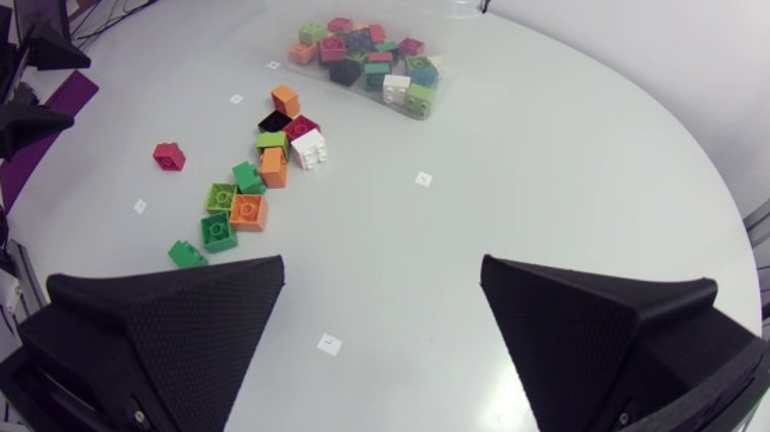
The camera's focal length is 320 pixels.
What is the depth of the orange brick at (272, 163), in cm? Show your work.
Real size: about 4.3 cm
Endpoints: (272, 147), (272, 188)
Apparent size = 188 - 147 = 41 px
Distance = focal length * real size / apparent size = 320 * 4.3 / 41 = 33.6 cm
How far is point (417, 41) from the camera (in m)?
0.289
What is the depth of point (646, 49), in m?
0.447
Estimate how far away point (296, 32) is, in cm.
36.4
